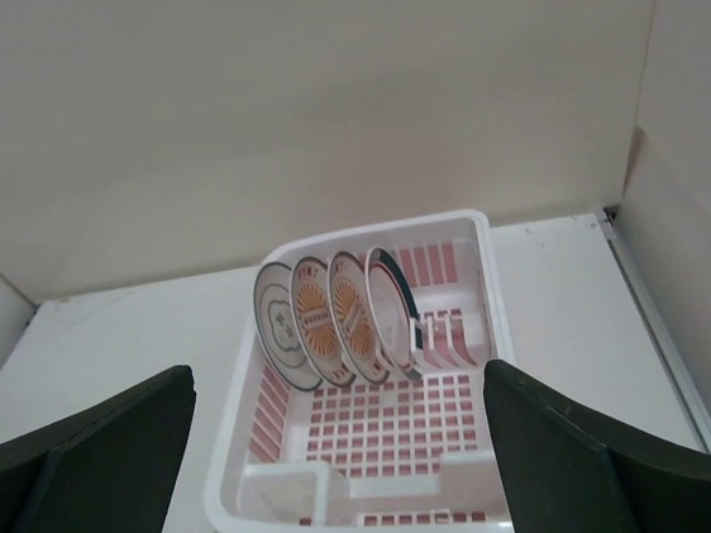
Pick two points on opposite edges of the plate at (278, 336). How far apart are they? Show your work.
Actual size ≈ 16.4 cm
Edges: (264, 265), (298, 389)
Size in pixels = √((298 - 264)² + (389 - 265)²) = 129 px
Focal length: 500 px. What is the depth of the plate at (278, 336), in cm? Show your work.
Depth = focal length × actual size / size in pixels = 500 × 16.4 / 129 = 63.6 cm
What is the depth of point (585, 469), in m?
0.082
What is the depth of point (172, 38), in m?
0.658
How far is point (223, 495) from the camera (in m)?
0.486
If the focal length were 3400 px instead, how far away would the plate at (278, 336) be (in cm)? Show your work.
Depth = focal length × actual size / size in pixels = 3400 × 16.4 / 129 = 432.2 cm
